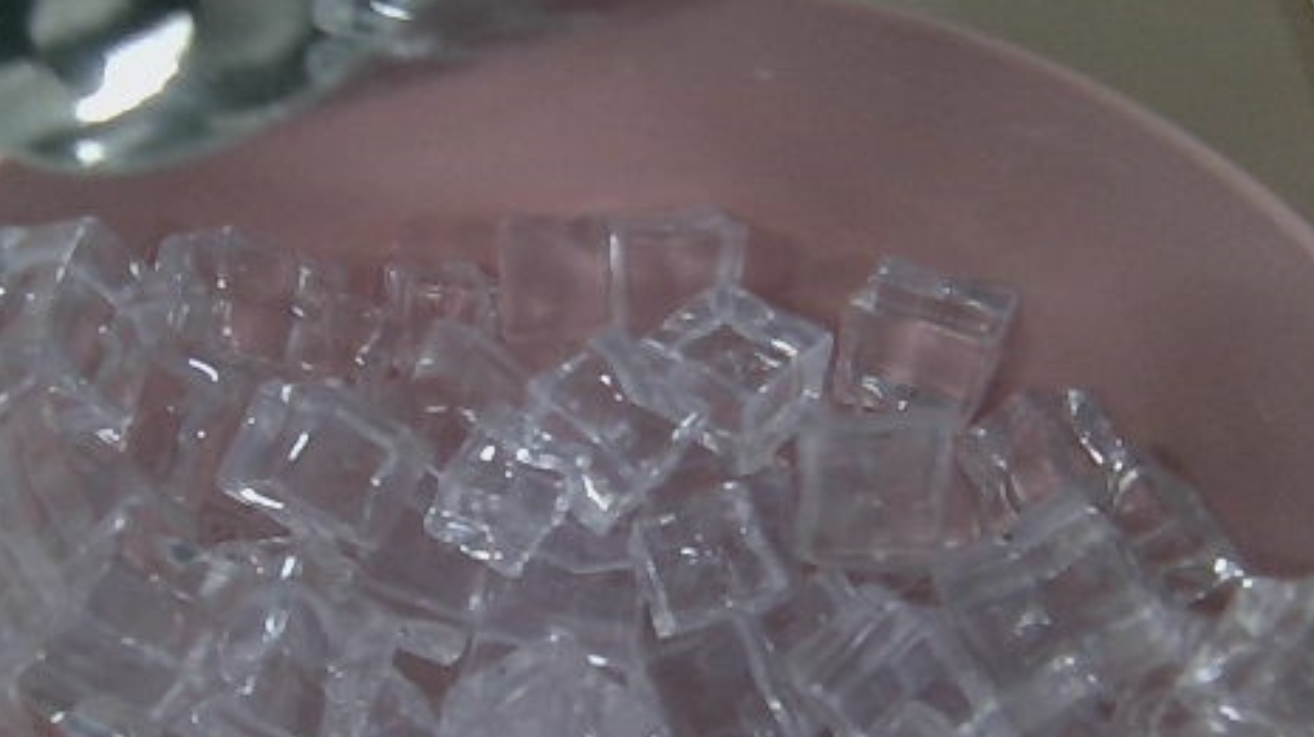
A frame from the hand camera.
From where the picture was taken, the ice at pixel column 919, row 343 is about twenty-two centimetres away.
